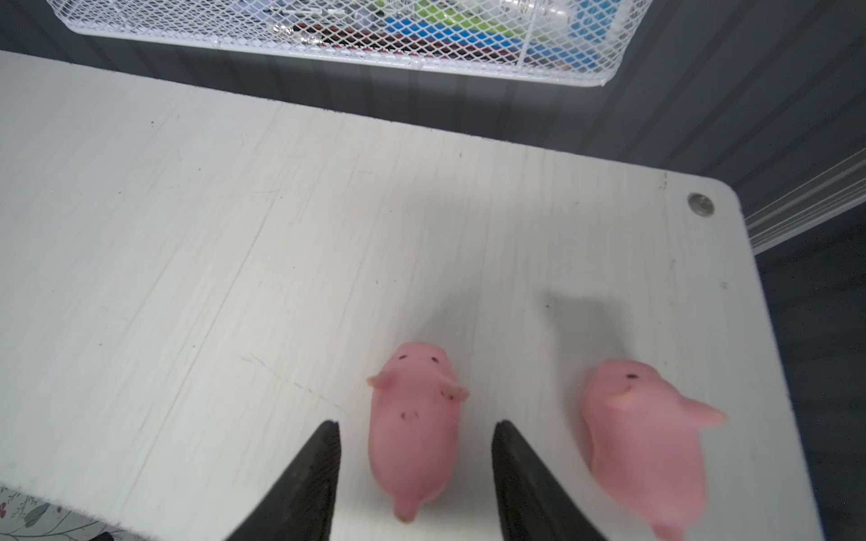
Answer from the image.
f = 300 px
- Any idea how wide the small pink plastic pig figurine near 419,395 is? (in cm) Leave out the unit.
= 2.9
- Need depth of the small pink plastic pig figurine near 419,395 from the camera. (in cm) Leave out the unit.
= 9.7
